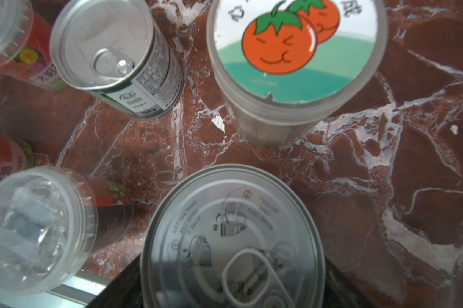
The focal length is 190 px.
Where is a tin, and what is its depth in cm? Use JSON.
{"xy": [113, 57], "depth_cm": 12.8}
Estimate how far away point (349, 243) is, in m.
0.15
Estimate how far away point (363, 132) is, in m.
0.16
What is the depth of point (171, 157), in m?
0.17
